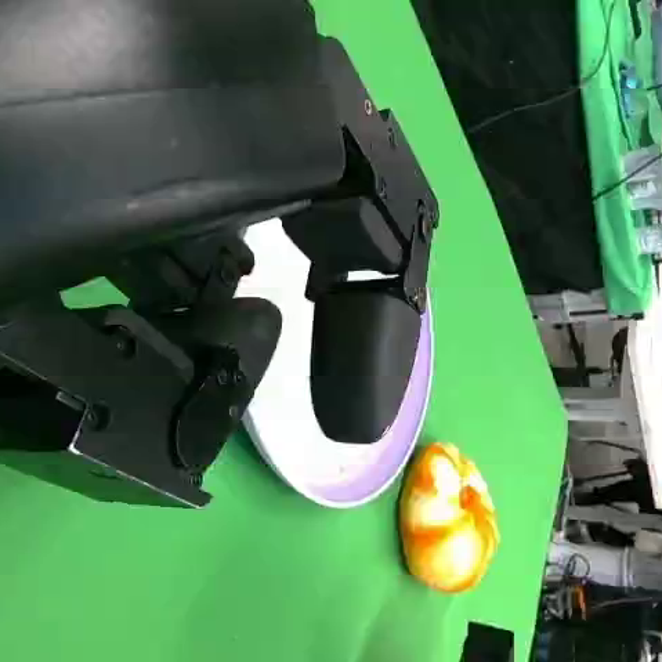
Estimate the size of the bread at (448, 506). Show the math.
True span ~ 10.5 cm
Endpoints: (448, 442), (448, 592)
Span in pixels = 592 - 442 = 150 px
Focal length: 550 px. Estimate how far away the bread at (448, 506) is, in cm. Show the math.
Distance = focal length * true span / span in pixels = 550 * 10.5 / 150 = 38.5 cm
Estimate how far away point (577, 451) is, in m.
3.58
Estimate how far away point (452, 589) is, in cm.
38.4
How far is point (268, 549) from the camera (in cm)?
27.9
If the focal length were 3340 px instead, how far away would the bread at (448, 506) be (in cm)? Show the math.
Distance = focal length * true span / span in pixels = 3340 * 10.5 / 150 = 233.8 cm
